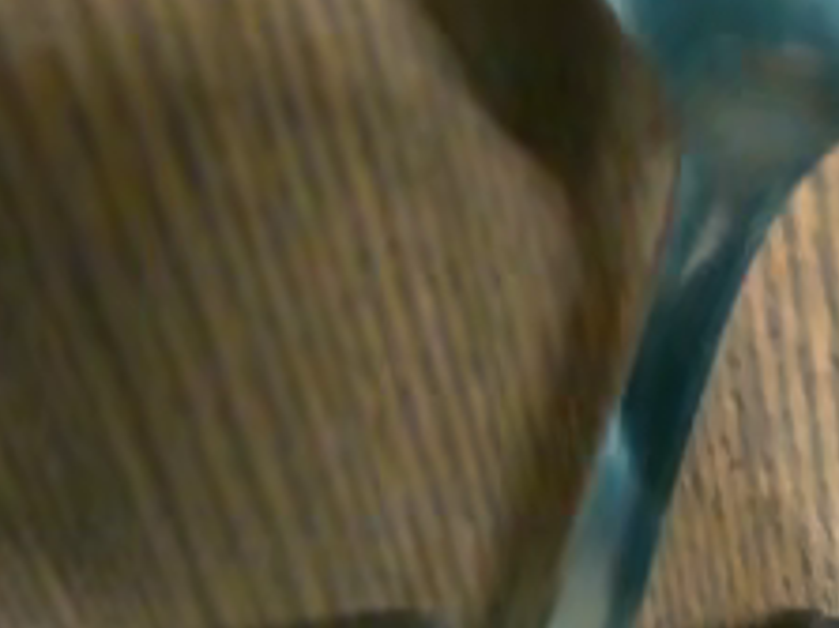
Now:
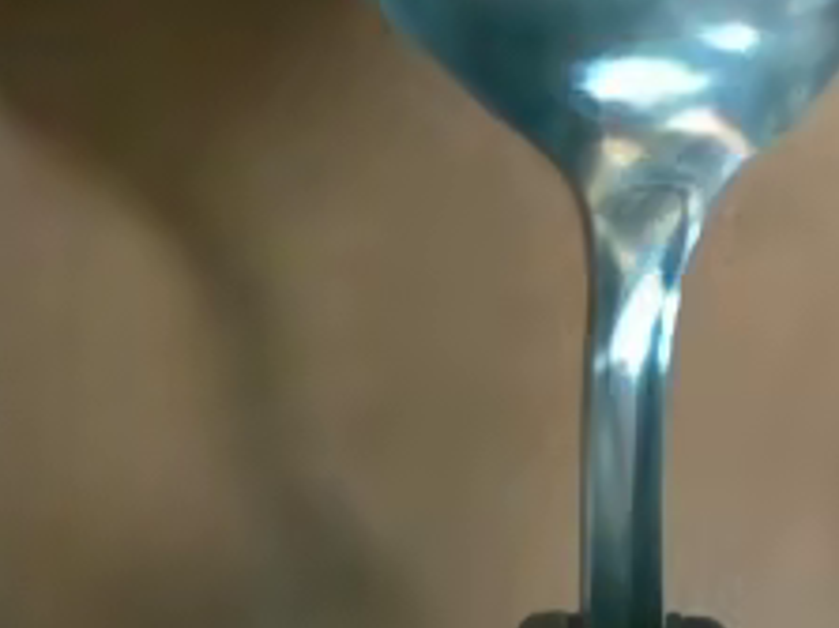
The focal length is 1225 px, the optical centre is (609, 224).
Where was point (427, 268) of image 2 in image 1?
[495, 275]
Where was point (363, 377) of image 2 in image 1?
[473, 441]
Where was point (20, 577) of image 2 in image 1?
out of view
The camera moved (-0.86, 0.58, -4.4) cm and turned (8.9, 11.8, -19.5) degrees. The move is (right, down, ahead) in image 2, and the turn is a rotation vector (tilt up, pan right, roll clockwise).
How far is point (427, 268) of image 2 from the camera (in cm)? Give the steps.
In image 1: (495, 275)
Lens distortion: small
Without the rotation = (495, 275) rotated by (-8.9, -11.8, 19.5) degrees = (187, 383)
Parallax in x = 187 − 427 = -240 px
Pixels from centre = 187 − 609 = -422 px
Depth = (focal length × move right − pixels from centre × move ahead) / parallax = (1225 × (-0.86) − (-422) × (-4.4)) / (-240) = (-1053.5 − 1856.8) / (-240) = -2910.3 / (-240) = 12.1 cm
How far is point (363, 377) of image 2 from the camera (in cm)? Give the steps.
In image 1: (473, 441)
Lens distortion: small
Without the rotation = (473, 441) rotated by (-8.9, -11.8, 19.5) degrees = (95, 549)
Parallax in x = 95 − 363 = -268 px
Pixels from centre = 95 − 609 = -514 px
Depth = (focal length × move right − pixels from centre × move ahead) / parallax = (1225 × (-0.86) − (-514) × (-4.4)) / (-268) = (-1053.5 − 2261.6) / (-268) = -3315.1 / (-268) = 12.4 cm
